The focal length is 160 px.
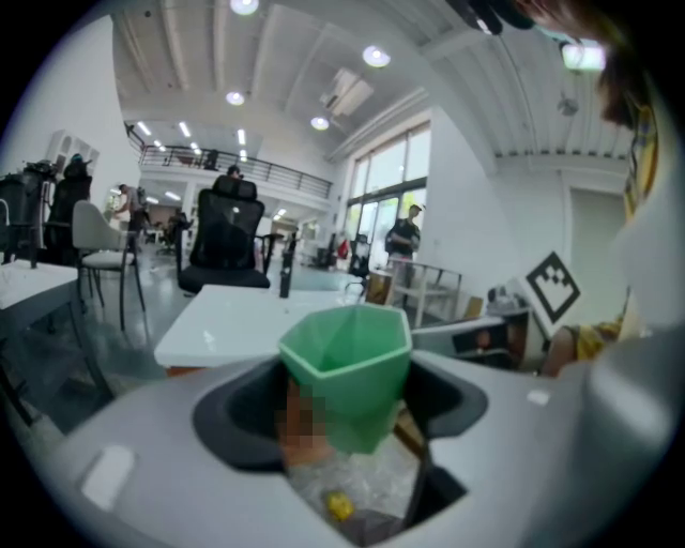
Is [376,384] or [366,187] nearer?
[376,384]

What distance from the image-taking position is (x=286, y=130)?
15.413 ft

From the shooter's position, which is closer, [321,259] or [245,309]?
[245,309]

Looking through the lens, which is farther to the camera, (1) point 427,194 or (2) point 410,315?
(1) point 427,194

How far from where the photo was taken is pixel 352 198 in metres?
5.34

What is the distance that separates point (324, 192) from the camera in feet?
19.95

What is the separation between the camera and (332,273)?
4.89 meters

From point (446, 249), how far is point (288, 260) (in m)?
2.66

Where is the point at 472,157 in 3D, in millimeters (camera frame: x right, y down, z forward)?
(2136, -1923, 1901)

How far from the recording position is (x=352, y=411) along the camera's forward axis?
7.6cm

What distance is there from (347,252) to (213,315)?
4.58 m

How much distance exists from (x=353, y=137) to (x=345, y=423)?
6.10m

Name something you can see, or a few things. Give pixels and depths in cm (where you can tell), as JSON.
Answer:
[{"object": "black office chair", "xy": [226, 241], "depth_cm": 100.3}, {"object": "cup", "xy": [348, 369]}]

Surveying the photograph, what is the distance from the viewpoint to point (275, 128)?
4530mm

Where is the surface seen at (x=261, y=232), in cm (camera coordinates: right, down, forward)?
(-132.4, -66.2, 240.8)

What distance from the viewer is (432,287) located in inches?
86.82

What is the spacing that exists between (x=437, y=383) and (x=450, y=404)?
12mm

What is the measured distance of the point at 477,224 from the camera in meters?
1.96
